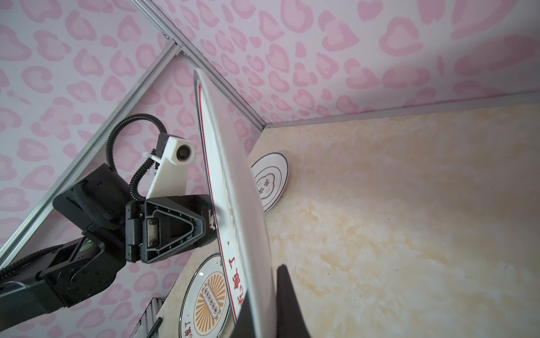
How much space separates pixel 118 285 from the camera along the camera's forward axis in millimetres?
608

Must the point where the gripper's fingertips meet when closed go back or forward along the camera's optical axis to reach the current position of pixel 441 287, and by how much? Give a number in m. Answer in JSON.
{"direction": "forward", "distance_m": 0.128}

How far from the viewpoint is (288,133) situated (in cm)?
62.0

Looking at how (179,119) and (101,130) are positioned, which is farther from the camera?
(179,119)

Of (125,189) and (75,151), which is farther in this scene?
(75,151)

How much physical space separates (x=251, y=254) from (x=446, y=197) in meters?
0.322

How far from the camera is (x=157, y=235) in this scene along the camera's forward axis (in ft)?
0.698

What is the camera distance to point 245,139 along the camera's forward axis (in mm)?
807

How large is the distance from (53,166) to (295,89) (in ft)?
2.226

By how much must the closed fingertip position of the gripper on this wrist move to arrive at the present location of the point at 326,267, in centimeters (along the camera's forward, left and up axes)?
(22.9, -10.2, -10.5)

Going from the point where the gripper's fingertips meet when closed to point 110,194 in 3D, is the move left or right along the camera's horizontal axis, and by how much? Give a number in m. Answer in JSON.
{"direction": "left", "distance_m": 0.208}

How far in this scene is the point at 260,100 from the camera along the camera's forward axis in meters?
0.686

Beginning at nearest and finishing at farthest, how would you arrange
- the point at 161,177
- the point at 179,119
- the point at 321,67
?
the point at 161,177, the point at 321,67, the point at 179,119

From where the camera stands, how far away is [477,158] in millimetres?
261

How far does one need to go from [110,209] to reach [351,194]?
38.4 centimetres

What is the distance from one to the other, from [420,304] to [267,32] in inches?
20.70

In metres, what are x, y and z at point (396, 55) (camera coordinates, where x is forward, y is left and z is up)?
(0.329, -0.224, 0.187)

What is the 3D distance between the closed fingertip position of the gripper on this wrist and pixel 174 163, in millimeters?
204

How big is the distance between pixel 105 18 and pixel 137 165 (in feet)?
1.265

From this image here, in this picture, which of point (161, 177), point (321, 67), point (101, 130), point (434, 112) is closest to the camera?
point (161, 177)

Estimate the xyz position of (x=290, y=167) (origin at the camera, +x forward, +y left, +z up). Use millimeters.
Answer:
(526, -63, 7)

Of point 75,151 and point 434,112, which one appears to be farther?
point 75,151

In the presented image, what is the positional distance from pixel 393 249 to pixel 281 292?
27.3 centimetres

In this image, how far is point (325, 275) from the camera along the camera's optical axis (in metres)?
0.318

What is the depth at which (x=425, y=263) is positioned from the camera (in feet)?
0.796

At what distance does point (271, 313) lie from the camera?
6.2 cm

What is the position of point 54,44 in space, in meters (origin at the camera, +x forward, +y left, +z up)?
(0.474, 0.536, 0.297)
